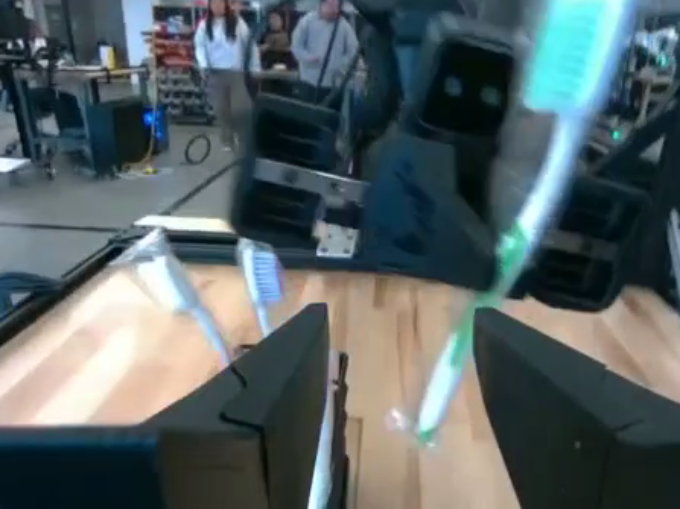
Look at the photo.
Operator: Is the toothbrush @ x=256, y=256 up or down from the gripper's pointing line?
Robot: down
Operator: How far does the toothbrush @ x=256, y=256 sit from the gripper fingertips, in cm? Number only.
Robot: 13.3
